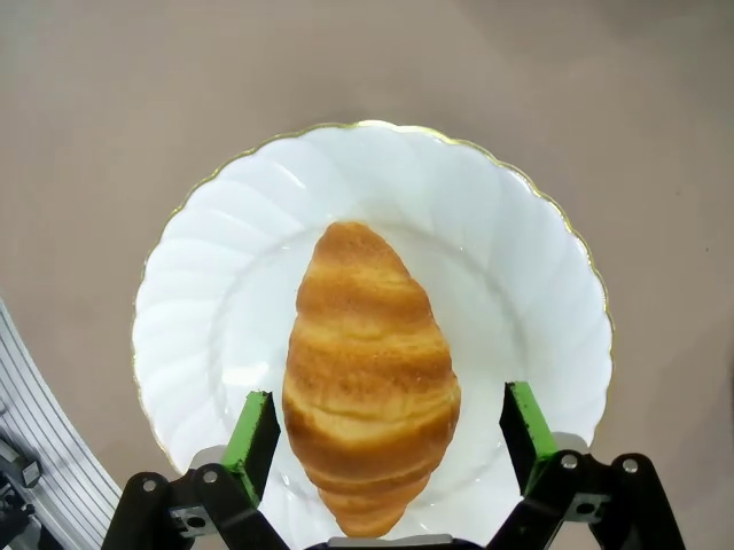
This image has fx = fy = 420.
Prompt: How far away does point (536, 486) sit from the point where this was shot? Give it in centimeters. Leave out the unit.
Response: 8.2

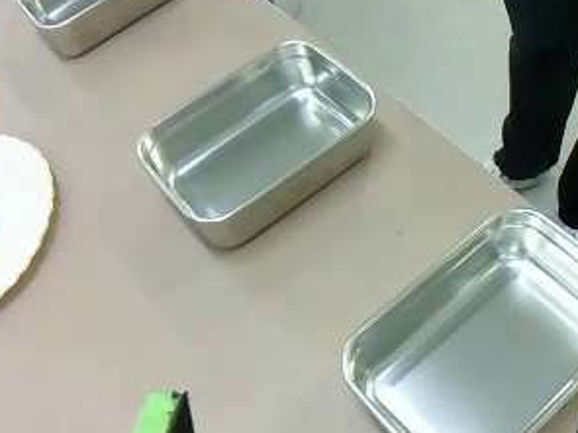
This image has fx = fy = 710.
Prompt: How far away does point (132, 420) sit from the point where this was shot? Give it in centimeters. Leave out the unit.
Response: 51.1

